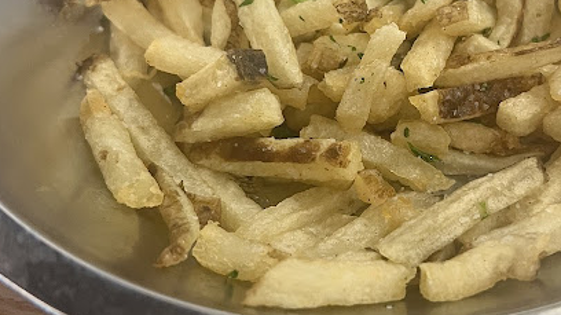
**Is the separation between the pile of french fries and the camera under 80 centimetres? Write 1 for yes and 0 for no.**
1

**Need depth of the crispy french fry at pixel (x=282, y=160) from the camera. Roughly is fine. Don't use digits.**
Thirty-three centimetres

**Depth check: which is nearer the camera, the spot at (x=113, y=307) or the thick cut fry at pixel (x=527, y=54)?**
The spot at (x=113, y=307)

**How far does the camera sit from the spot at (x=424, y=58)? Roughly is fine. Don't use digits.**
Thirty-five centimetres

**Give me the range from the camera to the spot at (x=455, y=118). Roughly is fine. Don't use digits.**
Thirty-five centimetres

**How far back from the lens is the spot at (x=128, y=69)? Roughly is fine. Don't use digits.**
Thirty-seven centimetres

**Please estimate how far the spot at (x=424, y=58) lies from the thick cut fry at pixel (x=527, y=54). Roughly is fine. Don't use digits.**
Three centimetres

